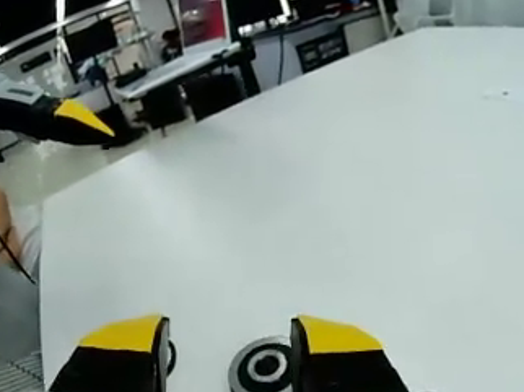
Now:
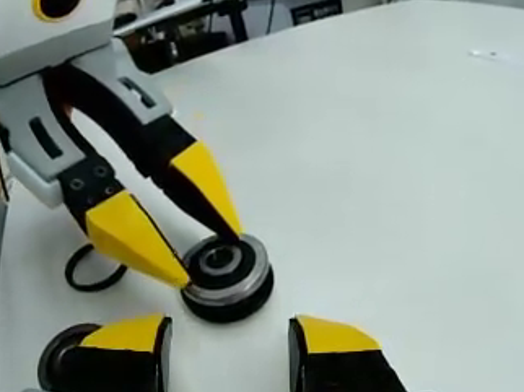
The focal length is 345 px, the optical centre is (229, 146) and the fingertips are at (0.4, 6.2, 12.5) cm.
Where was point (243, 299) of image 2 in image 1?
out of view
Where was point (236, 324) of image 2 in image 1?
out of view
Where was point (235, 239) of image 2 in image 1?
[275, 346]
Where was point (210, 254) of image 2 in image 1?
[257, 360]
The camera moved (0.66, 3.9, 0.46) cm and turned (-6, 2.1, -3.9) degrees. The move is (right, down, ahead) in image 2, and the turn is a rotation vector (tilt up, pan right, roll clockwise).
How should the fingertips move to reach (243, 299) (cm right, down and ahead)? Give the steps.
Match in image 1: out of view, so can't triangulate
Depth by eye ≈ 13.2 cm
Right of the camera ≈ 0.5 cm
Down from the camera ≈ 6.3 cm
From the fingertips = (right, down, depth) - fingertips = (0.5, 6.3, 13.2) - (0.4, 6.2, 12.5) = (0.1, 0.1, 0.7) cm
Between the fingers? maybe
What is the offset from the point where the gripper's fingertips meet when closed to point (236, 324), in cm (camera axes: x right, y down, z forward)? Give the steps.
Match in image 1: out of view, so can't triangulate
Depth by eye ≈ 13.6 cm
Right of the camera ≈ 0.3 cm
Down from the camera ≈ 7.7 cm
From the fingertips = (right, down, depth) - fingertips = (0.3, 7.7, 13.6) - (0.4, 6.2, 12.5) = (-0.1, 1.5, 1.1) cm
Between the fingers? maybe
